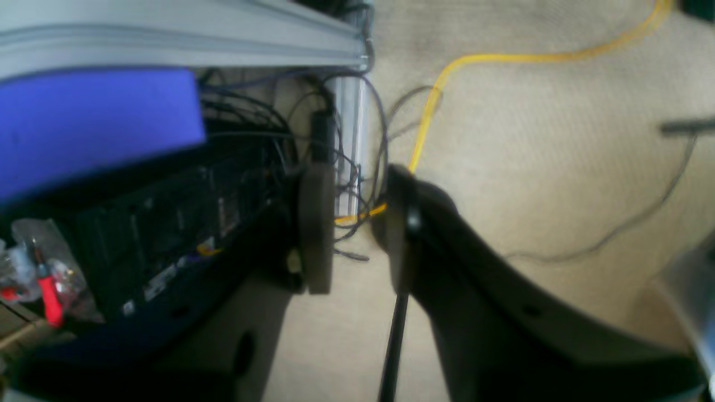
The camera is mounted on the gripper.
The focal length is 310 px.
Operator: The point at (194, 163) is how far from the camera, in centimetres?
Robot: 50.9 cm
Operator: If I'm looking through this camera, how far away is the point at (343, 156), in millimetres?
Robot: 732 mm
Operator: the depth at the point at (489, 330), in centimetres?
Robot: 6.0 cm
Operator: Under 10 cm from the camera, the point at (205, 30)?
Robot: no
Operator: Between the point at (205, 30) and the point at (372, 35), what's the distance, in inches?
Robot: 20.1 in
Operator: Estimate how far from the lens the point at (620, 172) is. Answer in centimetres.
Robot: 63.3 cm
